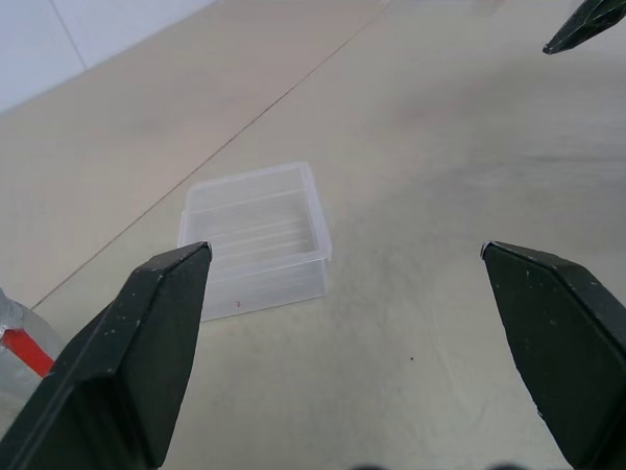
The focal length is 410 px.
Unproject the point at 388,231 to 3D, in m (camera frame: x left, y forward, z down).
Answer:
(-0.053, 0.289, -0.003)

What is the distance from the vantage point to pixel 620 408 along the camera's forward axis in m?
0.061

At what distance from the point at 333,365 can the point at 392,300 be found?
54 mm

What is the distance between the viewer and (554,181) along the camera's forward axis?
30.2 centimetres

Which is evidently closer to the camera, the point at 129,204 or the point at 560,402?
the point at 560,402

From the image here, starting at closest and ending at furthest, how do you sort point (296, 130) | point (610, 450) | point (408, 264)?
1. point (610, 450)
2. point (408, 264)
3. point (296, 130)

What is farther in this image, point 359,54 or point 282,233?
point 359,54

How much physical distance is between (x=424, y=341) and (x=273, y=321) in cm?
8.7

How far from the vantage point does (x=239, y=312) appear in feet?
0.818

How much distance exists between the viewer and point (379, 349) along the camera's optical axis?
22.3cm

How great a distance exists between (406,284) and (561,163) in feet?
0.564

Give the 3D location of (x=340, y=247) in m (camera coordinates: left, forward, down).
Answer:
(-0.019, 0.284, 0.008)

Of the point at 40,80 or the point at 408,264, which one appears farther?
the point at 40,80

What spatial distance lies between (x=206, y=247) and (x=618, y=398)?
0.085 m

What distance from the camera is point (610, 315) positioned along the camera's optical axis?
0.066m

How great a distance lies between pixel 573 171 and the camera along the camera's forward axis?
307mm

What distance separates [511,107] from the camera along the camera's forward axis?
1.266 ft

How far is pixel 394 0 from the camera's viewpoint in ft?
2.275

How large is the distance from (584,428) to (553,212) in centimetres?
24.6

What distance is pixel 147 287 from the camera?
2.80 inches

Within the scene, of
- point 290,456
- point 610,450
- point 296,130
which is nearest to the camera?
point 610,450

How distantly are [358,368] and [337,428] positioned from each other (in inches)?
1.31

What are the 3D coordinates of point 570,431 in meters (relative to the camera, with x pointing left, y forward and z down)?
(-0.045, 0.071, 0.034)
